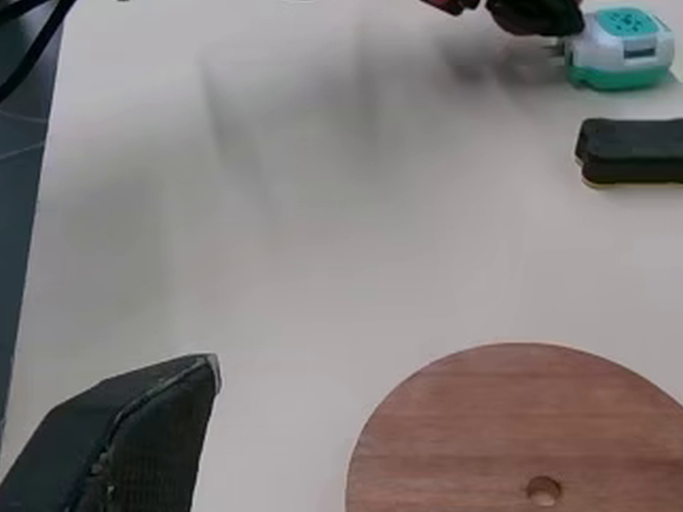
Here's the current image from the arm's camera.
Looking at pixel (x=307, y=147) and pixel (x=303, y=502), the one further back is pixel (x=307, y=147).
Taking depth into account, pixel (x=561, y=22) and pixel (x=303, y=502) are 33 centimeters apart.
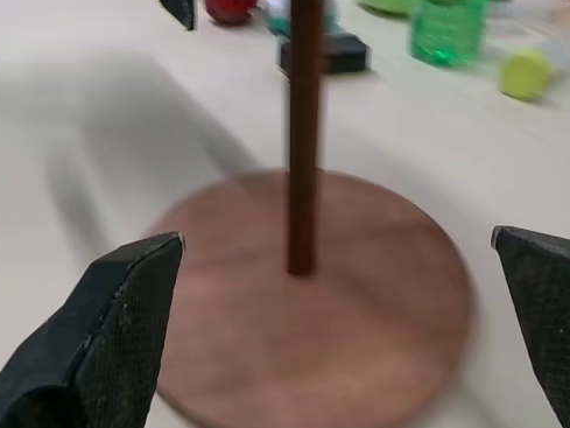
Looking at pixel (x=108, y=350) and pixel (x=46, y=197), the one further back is pixel (x=46, y=197).
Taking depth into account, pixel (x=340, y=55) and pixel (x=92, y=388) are 34 centimeters apart.
